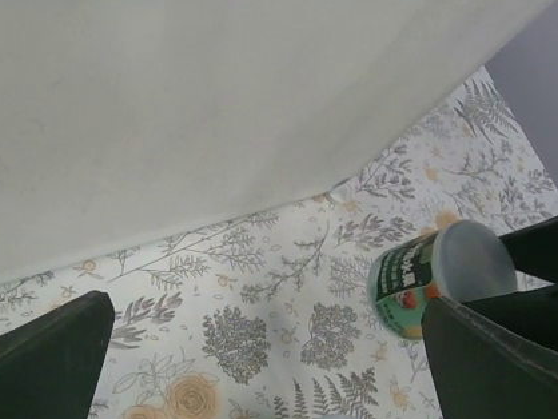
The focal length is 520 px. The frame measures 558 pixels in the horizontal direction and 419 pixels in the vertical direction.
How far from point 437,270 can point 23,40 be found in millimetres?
239

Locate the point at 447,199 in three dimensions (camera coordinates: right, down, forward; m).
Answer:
(0.199, -0.011, 0.615)

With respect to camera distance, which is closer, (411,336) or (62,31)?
(62,31)

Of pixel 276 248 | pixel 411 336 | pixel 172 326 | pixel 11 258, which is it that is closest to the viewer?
pixel 11 258

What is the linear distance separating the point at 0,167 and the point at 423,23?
223 millimetres

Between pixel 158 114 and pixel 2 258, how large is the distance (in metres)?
0.152

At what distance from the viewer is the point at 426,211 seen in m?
0.588

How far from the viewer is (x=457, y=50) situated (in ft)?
1.106

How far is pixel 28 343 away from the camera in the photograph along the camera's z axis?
0.333ft

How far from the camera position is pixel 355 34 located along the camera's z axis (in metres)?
0.263

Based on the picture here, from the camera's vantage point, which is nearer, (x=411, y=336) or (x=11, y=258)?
(x=11, y=258)

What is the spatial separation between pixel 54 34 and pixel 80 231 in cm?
18.5

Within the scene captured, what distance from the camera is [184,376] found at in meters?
0.384

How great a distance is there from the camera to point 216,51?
223mm

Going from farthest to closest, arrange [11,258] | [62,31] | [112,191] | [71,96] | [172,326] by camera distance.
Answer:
[172,326] → [11,258] → [112,191] → [71,96] → [62,31]

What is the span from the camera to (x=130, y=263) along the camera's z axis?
405 mm

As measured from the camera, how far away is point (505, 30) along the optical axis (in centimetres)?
33.8

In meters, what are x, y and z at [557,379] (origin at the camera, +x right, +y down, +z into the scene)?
(0.046, 0.028, 0.084)

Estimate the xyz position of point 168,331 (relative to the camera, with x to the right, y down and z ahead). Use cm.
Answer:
(-8.5, 9.4, 39.4)

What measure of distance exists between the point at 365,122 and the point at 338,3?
0.530 ft

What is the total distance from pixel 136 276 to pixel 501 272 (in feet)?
0.862

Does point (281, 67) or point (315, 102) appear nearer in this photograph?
point (281, 67)

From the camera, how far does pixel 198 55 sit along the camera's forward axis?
0.220 metres
